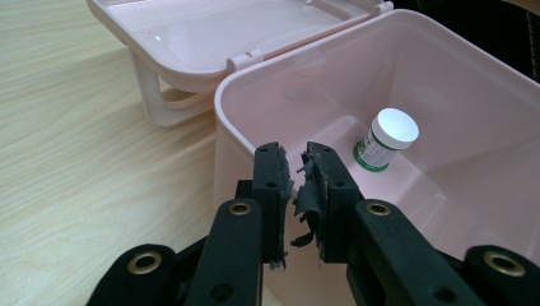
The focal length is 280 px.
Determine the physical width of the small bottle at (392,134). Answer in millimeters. 32 mm wide.
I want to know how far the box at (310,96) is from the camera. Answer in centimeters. Close to 22.5 cm.
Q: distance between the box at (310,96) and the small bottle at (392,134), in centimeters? approx 8.3 cm
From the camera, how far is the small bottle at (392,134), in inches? Maybe 9.6 in.
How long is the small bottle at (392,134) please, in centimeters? I make the small bottle at (392,134) about 6.6 cm.
